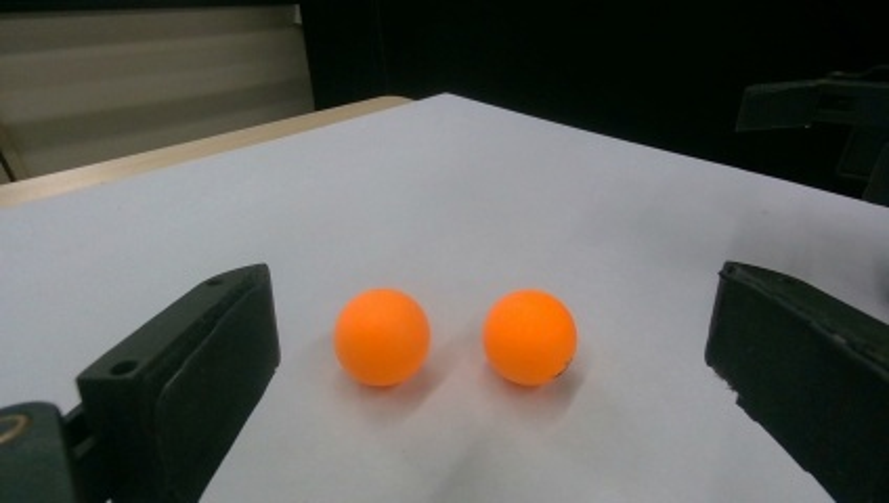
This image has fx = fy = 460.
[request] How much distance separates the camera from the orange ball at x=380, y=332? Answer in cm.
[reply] 17.6 centimetres
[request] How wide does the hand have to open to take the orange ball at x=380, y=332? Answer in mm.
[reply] 37 millimetres
